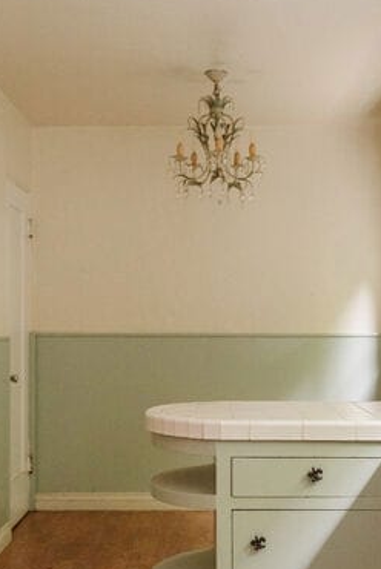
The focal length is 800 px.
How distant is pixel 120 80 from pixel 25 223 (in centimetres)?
124

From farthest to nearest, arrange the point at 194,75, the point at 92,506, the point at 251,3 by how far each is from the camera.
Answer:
the point at 92,506
the point at 194,75
the point at 251,3

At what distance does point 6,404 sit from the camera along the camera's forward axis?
4.56 meters

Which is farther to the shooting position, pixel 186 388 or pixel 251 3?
pixel 186 388

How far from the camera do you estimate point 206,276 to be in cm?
536

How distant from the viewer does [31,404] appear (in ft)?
17.4

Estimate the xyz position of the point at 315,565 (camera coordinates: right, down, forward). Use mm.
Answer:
(371, 832, 2314)

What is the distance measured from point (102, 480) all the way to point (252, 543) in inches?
122

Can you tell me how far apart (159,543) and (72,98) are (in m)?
2.62

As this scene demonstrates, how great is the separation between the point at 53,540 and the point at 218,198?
2.39 meters

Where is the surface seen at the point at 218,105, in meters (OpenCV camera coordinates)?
(0.15, -0.93, 4.21)

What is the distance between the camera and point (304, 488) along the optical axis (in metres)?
2.33

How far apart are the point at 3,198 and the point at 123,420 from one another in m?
1.67

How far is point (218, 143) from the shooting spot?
4.19 metres

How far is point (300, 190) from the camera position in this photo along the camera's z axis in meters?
5.35

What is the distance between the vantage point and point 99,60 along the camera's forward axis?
161 inches

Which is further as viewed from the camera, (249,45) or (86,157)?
(86,157)

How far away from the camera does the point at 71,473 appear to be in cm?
528

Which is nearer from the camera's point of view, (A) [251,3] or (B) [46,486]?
(A) [251,3]

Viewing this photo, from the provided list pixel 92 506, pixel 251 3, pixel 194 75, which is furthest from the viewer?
pixel 92 506

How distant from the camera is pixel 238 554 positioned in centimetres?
232

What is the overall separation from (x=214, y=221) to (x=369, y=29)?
197 cm

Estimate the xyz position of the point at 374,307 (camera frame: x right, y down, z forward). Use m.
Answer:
(1.23, 0.16, 5.33)
